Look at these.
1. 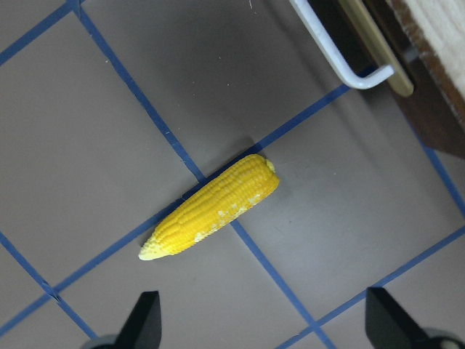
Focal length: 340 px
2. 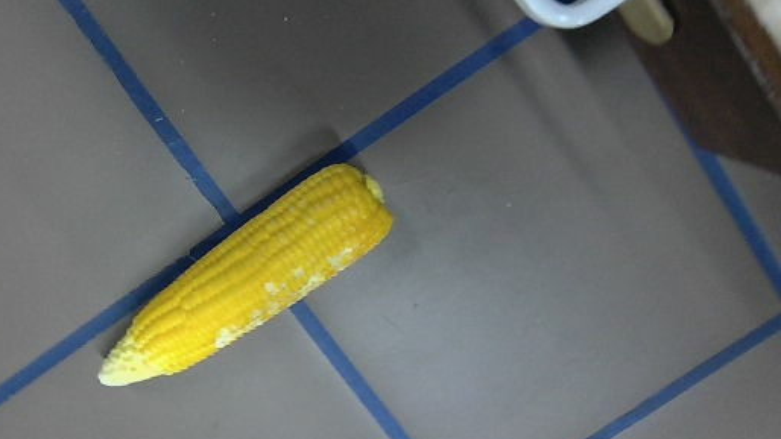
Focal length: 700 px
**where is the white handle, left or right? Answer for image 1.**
right

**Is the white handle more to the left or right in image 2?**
right

